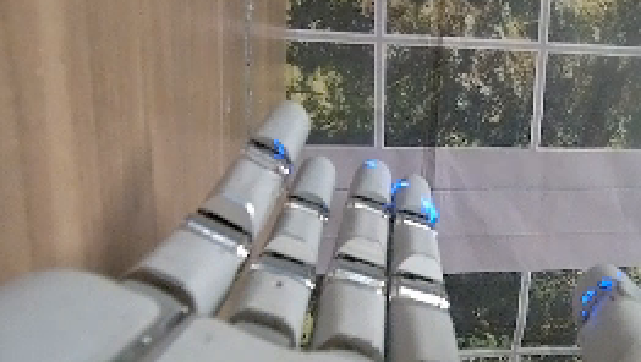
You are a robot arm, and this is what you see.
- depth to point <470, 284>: 26 in
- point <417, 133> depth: 25 in
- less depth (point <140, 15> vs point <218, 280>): point <218, 280>
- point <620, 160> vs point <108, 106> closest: point <108, 106>
